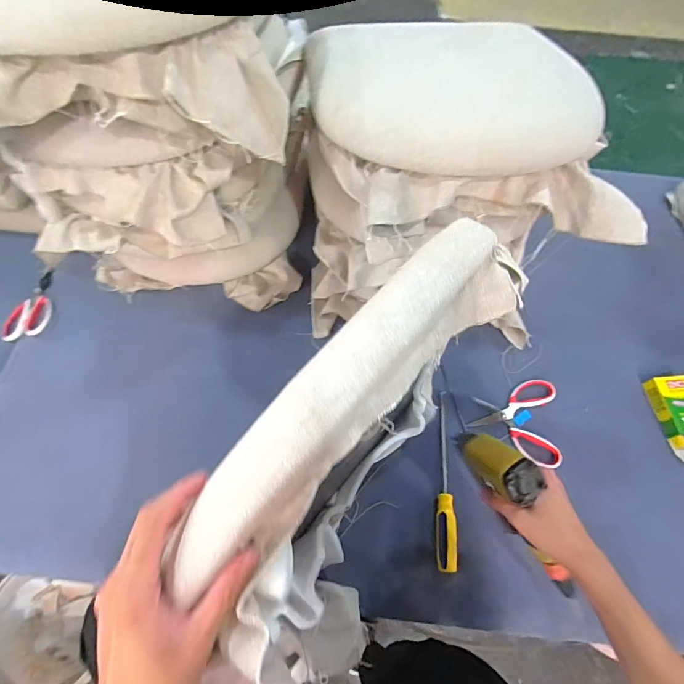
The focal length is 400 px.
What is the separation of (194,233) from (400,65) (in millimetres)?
403

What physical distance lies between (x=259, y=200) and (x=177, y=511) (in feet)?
2.135

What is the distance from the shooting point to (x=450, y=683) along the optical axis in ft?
1.513

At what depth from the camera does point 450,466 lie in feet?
2.256

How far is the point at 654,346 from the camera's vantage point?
2.901 ft

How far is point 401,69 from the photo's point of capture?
22.79 inches

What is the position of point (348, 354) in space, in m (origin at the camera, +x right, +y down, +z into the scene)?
(0.005, 0.009, 0.298)

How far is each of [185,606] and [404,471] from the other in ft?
1.550

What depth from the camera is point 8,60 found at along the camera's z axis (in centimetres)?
43.9

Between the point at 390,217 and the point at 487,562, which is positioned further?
the point at 487,562

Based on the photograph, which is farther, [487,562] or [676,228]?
[676,228]

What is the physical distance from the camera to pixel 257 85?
55.2 cm

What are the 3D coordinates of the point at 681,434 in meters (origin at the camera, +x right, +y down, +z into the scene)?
(0.606, 0.164, 0.713)

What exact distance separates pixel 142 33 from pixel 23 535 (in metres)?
0.744

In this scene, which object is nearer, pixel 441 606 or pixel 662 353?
pixel 441 606

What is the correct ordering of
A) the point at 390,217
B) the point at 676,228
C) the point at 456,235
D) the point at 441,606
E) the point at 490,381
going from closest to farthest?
1. the point at 456,235
2. the point at 390,217
3. the point at 441,606
4. the point at 490,381
5. the point at 676,228

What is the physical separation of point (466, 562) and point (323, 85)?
2.467ft

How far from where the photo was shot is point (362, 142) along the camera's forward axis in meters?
0.538

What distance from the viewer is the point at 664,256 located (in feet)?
3.028

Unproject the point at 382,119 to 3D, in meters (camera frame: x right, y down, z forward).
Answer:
(0.053, -0.289, 0.520)

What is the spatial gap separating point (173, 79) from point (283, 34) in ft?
1.371

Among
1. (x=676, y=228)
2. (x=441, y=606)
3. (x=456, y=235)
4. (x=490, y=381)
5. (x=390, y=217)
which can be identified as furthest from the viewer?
(x=676, y=228)

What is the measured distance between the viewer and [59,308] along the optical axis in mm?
803
